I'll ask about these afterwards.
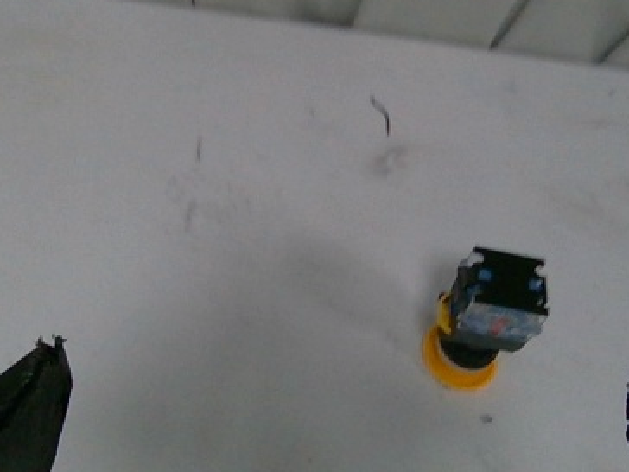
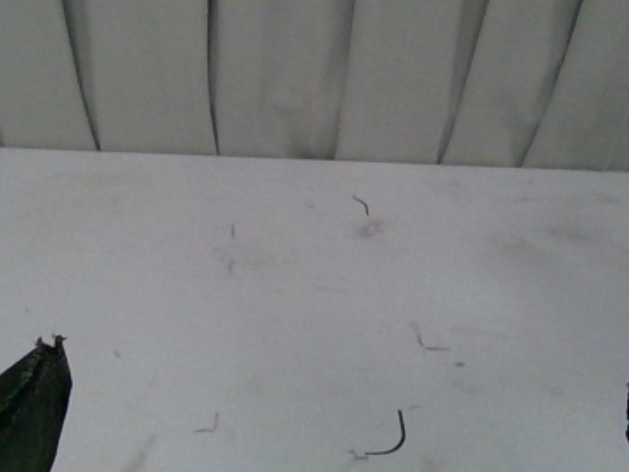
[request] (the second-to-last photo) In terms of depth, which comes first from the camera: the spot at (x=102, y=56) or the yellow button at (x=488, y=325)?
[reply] The yellow button at (x=488, y=325).
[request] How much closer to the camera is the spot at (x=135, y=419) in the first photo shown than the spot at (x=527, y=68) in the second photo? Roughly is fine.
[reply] 13 inches.
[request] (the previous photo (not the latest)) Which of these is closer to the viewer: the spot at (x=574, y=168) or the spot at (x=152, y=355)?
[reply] The spot at (x=152, y=355).
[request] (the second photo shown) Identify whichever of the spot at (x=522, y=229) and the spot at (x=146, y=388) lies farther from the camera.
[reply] The spot at (x=522, y=229).
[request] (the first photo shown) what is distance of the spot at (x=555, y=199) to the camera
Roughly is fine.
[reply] 17 inches.
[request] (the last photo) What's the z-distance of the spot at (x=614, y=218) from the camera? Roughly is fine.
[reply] 25 inches.
